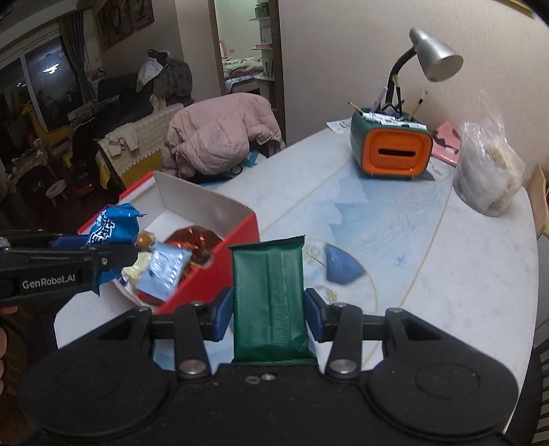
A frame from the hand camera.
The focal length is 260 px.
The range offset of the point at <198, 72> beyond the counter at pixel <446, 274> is 134 centimeters.
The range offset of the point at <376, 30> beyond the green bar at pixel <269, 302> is 55 centimeters.
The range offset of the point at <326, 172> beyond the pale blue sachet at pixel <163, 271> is 28 centimeters.
